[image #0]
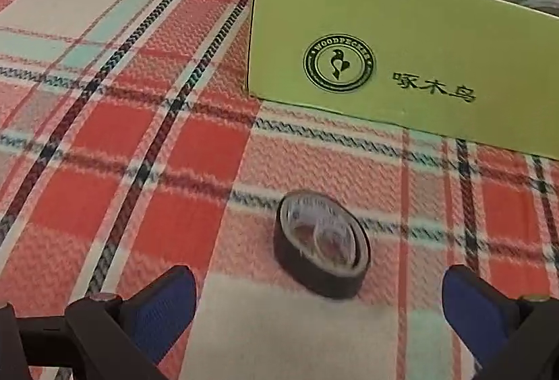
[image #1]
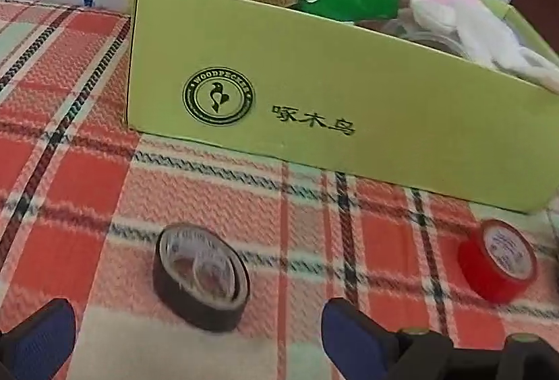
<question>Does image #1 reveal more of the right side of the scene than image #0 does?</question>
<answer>yes</answer>
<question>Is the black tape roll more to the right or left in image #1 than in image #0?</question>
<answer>left</answer>
